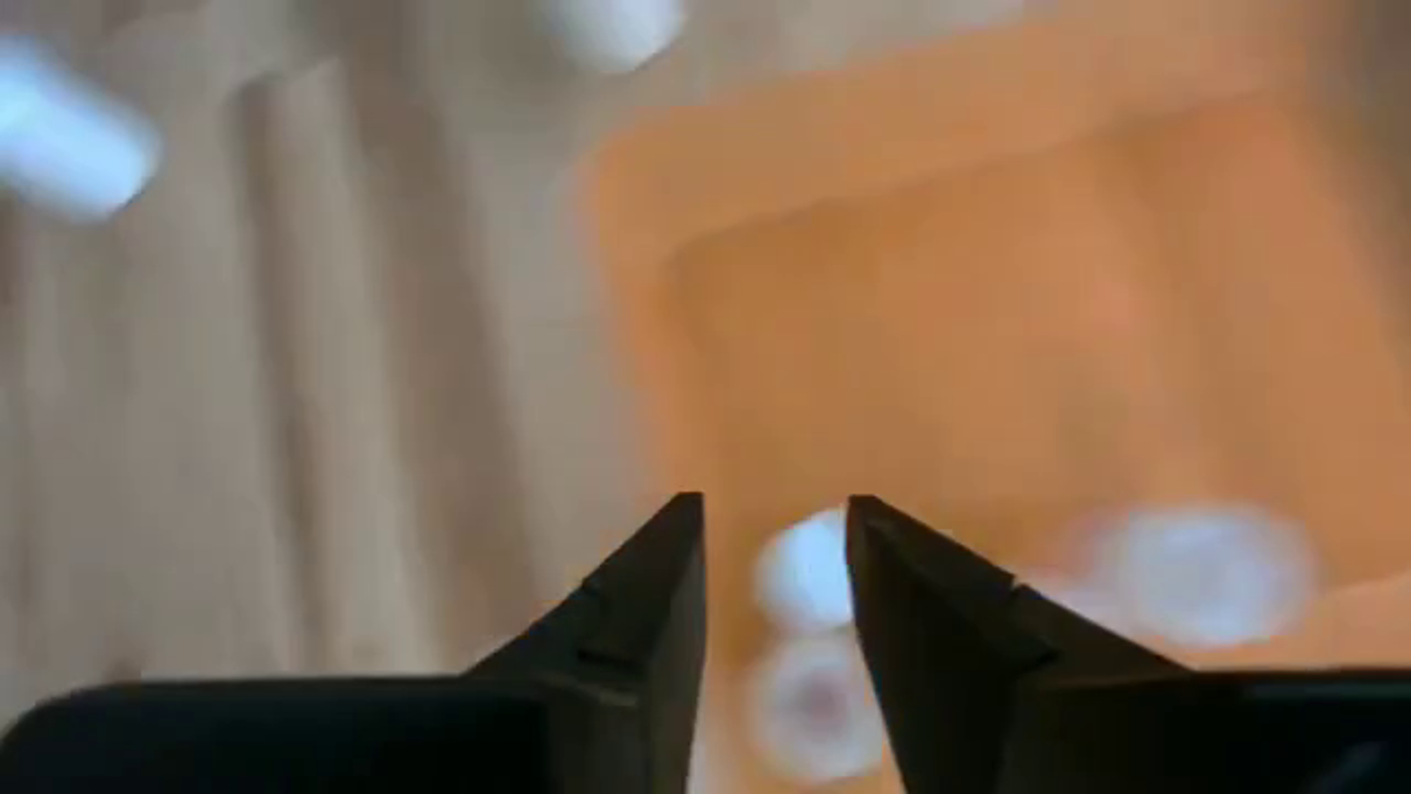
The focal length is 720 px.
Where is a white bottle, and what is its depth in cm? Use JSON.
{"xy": [614, 34], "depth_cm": 27.3}
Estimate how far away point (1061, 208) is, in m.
0.250
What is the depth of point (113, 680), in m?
0.246
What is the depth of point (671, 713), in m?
0.071
